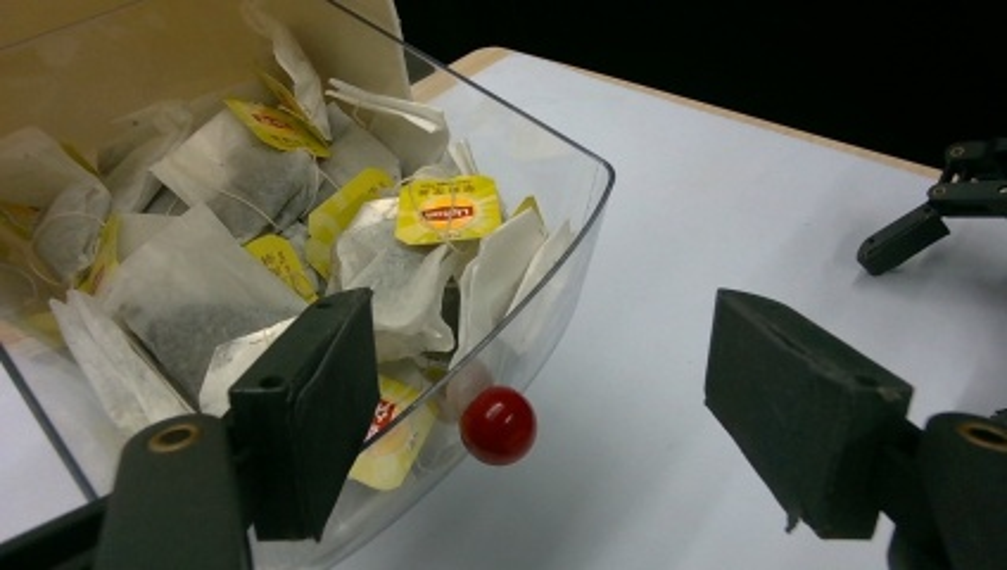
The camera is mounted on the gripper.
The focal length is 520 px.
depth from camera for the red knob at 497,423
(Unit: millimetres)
111 mm.
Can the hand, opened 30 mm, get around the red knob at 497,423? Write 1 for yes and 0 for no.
1
